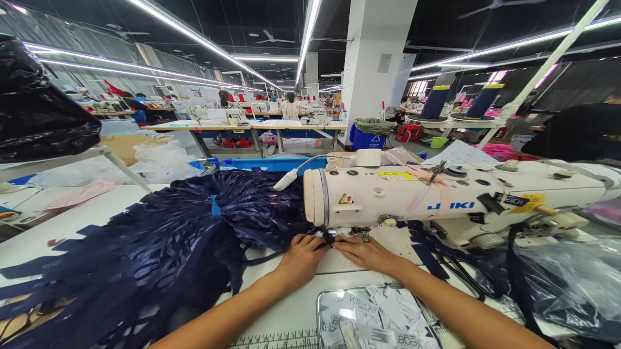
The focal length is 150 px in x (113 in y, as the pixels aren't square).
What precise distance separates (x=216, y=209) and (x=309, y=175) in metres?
0.27

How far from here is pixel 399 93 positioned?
2489 millimetres

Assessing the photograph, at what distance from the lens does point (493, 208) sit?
8.66 inches

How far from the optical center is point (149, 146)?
22.90 inches

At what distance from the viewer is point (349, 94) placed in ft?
7.76

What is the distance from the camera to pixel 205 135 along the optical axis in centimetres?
197.7

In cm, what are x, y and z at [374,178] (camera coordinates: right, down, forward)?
(8.3, 0.7, 22.6)

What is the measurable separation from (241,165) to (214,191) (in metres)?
0.45

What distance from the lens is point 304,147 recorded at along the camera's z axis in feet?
7.98

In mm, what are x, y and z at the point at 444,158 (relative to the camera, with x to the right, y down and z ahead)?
(552, -96, 672)

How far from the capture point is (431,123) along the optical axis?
0.48m

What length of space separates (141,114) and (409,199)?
20.320 ft

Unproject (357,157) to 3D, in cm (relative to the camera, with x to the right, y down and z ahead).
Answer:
(6.9, -4.2, 27.4)

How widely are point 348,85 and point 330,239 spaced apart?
2.81 metres

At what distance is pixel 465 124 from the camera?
489 mm

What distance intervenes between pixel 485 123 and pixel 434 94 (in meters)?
0.23

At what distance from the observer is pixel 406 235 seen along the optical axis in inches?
15.06
